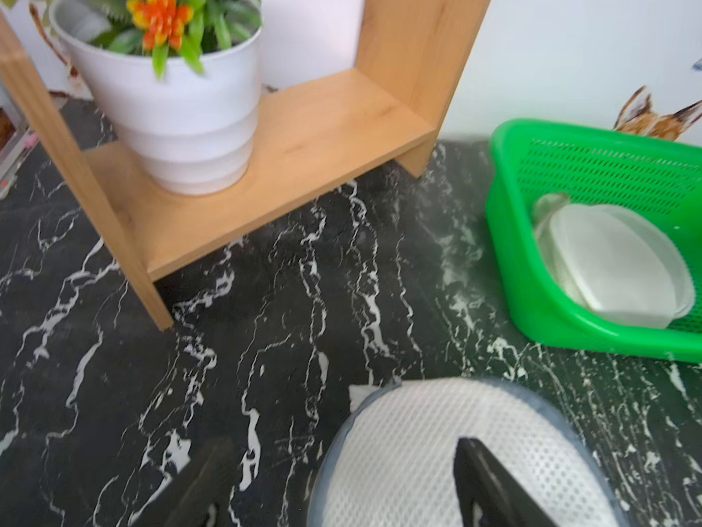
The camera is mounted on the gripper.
Along the camera's viewing axis, the surface at (592, 482) is 175 mm out.
The surface at (235, 492) has a depth from the camera of 247 mm.
By my estimate, the surface at (111, 30) is 224 mm from the camera.
The estimated distance from the surface at (399, 175) to the surface at (111, 30) is 334 mm.
The surface at (412, 186) has a depth from the camera of 460 mm.
The camera's distance to the surface at (589, 460) comes out to 182 mm.
From the viewpoint of this photo, the surface at (84, 1) is 217 mm away.
The surface at (399, 175) is at a depth of 468 mm.
